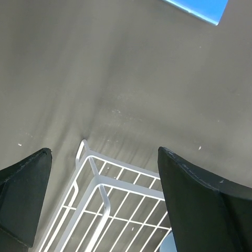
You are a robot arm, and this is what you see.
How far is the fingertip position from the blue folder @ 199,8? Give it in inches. Distance from the claw tips to the blue folder @ 199,8 is estimated at 8.5 inches.
